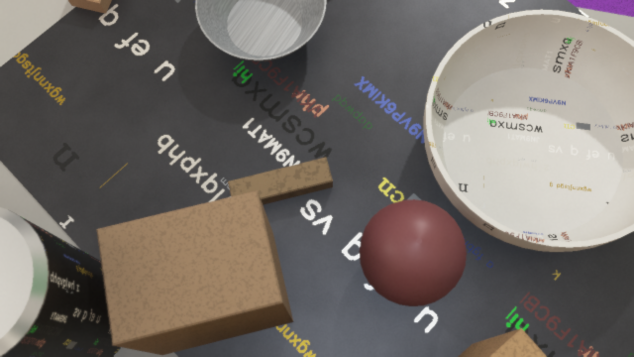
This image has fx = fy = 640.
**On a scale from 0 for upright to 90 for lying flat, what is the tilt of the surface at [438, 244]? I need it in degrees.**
around 68 degrees

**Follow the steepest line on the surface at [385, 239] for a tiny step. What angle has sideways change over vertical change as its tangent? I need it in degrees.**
around 54 degrees

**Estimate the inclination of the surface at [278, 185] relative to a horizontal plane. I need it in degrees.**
around 0 degrees

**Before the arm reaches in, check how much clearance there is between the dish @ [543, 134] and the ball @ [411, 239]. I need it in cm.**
around 0.7 centimetres

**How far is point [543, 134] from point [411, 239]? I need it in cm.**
around 12.9 centimetres

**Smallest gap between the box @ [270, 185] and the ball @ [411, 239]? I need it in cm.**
around 3.6 centimetres

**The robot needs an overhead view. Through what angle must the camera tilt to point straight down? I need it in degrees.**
around 18 degrees

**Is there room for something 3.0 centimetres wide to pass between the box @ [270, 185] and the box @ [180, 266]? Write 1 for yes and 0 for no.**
0

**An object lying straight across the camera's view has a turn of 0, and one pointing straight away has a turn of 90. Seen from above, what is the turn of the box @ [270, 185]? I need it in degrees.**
around 14 degrees

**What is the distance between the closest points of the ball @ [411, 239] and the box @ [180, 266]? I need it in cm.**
around 4.3 centimetres

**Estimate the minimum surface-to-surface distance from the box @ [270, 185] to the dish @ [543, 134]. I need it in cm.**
around 5.6 centimetres

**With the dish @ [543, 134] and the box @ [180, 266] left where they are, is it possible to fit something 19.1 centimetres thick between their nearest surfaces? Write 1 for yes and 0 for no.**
0

